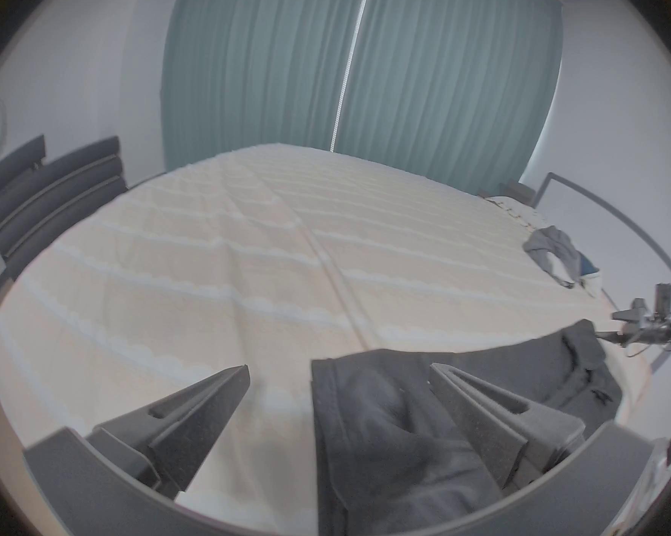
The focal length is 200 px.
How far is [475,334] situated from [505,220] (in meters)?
0.95

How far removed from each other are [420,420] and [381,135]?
5.171ft

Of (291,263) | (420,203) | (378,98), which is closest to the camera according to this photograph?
(291,263)

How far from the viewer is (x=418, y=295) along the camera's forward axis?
225 millimetres

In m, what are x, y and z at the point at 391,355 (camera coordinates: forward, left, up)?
(0.143, -0.044, -0.069)

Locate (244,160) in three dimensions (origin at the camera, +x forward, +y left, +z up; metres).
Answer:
(0.569, 0.300, 0.358)

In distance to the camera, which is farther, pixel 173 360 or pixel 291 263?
pixel 291 263

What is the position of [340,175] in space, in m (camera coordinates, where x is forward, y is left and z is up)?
(0.587, -0.017, 0.293)

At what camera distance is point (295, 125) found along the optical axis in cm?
124.9

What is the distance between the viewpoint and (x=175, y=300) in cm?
14.9

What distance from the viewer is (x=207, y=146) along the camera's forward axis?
1375mm

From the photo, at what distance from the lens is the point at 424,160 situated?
4.234ft

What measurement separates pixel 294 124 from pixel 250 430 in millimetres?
1658

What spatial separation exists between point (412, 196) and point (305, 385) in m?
0.61

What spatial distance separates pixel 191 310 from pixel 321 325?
0.380 ft

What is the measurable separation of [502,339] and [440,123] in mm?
1509

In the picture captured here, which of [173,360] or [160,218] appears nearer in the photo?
[173,360]

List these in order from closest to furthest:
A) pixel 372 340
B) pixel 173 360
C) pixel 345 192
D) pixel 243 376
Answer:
pixel 243 376, pixel 173 360, pixel 372 340, pixel 345 192

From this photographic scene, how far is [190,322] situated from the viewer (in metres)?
0.14

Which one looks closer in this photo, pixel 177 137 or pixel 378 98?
pixel 378 98

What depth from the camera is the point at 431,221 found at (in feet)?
1.43

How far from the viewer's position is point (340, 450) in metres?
0.09

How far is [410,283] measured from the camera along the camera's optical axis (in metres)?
0.24
